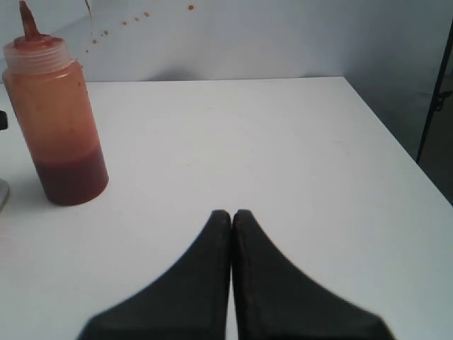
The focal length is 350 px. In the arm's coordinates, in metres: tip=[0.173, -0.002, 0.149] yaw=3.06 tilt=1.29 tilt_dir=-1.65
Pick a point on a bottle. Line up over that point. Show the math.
Bottle: at (61, 120)
Where the gripper would land: below the picture
Error right in the picture ≈ -0.166 m
Error up in the picture ≈ 0.231 m
Picture right, in the arm's axes = (cos(yaw), sin(yaw)) = (cos(3.06), sin(3.06)) = (-0.997, 0.082)
Picture up, in the arm's axes = (-sin(yaw), cos(yaw)) = (-0.082, -0.997)
Move = error right * picture right + error up * picture up = -0.166 * (-0.997, 0.082) + 0.231 * (-0.082, -0.997) = (0.147, -0.244) m
Goal = tip + move = (0.173, -0.002) + (0.147, -0.244) = (0.320, -0.246) m
Distance to move = sqrt(0.147^2 + (-0.244)^2) = 0.285 m
Lined up already (within 0.02 m)? 0.285 >= 0.02, so no
